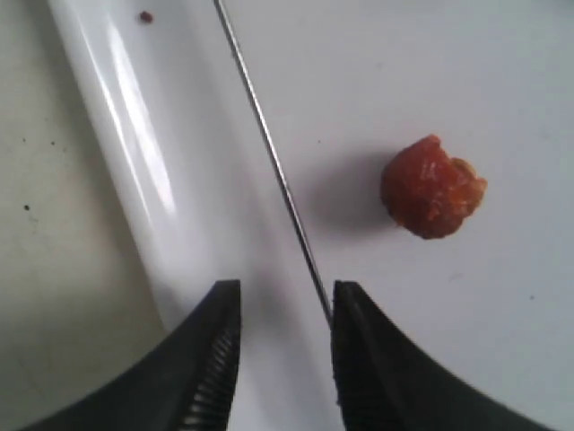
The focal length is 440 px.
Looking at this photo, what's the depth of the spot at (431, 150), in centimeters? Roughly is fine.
11 centimeters
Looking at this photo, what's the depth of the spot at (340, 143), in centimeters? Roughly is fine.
13 centimeters
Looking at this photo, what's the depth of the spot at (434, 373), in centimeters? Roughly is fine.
8 centimeters
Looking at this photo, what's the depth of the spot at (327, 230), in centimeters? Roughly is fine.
14 centimeters
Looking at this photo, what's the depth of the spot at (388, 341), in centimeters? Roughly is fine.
9 centimeters
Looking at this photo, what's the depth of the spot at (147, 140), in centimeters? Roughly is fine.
13 centimeters
